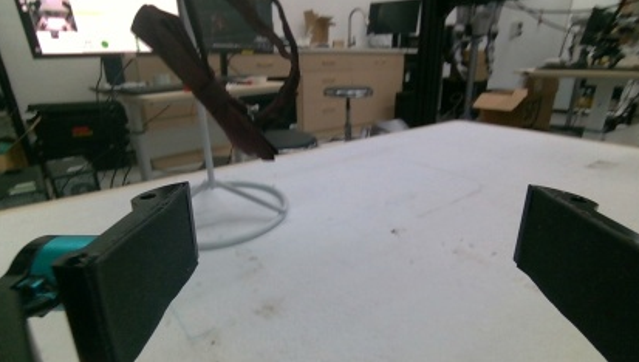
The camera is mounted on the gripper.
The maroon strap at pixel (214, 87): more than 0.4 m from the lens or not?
No.

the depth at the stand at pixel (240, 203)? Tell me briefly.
Around 0.33 m.

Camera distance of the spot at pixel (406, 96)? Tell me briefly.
3.37 m or so.

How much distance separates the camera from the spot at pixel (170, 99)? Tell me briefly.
Around 1.29 m.

